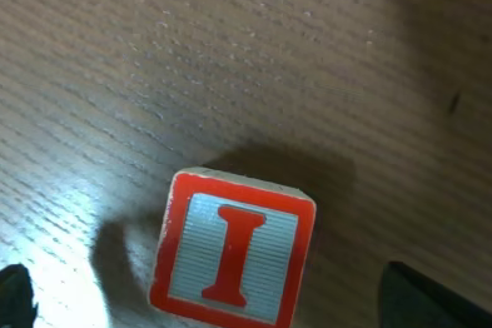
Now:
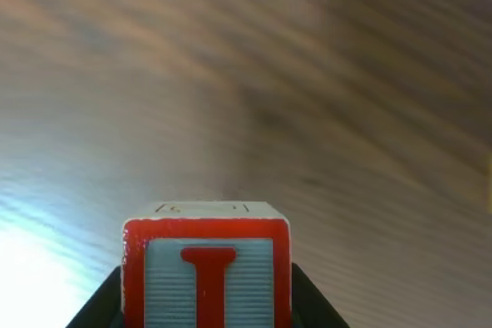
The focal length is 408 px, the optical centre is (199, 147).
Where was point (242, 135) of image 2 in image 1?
[476, 7]
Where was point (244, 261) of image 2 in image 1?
moved
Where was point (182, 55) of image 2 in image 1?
out of view
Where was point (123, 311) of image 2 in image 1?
on the gripper
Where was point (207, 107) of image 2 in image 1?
out of view
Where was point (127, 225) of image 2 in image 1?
moved
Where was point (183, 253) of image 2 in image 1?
moved
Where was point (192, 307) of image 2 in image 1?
moved
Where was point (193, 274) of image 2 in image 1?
moved
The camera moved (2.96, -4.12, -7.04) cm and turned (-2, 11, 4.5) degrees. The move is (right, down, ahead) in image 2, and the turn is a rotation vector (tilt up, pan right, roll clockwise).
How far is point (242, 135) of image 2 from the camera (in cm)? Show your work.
Match in image 1: (476, 7)
Lens distortion: small
With the camera's turn undone = (476, 7) rotated by (2, -11, -4.5) degrees = (365, -11)
Shift in y = -11 - 135 = -146 px
Pixels from centre = -11 - 147 = -158 px
Depth = (focal length * move down - pixels from centre * move ahead) / shift = (408 * (-4.12) - (-158) * (-7.04)) / (-146) = (-1680.96 - 1112.32) / (-146) = -2793.28 / (-146) = 19.1 cm
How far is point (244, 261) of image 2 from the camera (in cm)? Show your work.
Match in image 1: it moved, so can't triangulate
Depth: about 7.1 cm
